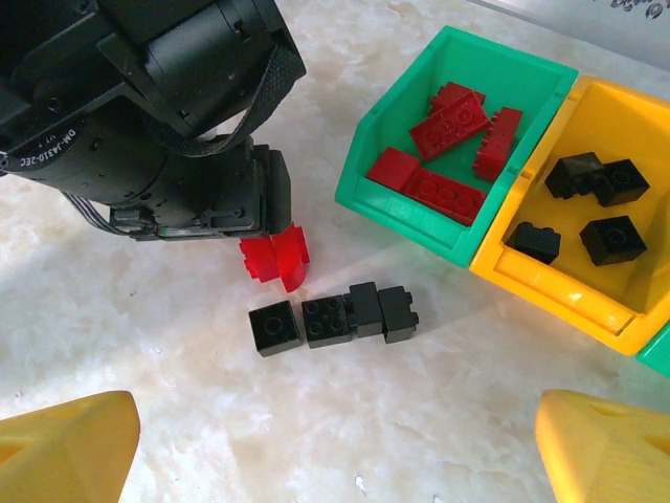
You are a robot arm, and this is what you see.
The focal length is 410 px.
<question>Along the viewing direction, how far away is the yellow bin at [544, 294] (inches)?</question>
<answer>11.3in</answer>
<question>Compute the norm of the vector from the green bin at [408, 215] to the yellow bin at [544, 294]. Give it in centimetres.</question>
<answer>11.2cm</answer>
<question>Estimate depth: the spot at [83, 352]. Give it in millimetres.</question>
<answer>322mm</answer>
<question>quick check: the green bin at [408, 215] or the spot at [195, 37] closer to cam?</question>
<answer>The spot at [195, 37]</answer>
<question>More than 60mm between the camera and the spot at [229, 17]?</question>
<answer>Yes</answer>
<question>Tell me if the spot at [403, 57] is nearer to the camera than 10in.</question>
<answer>No</answer>
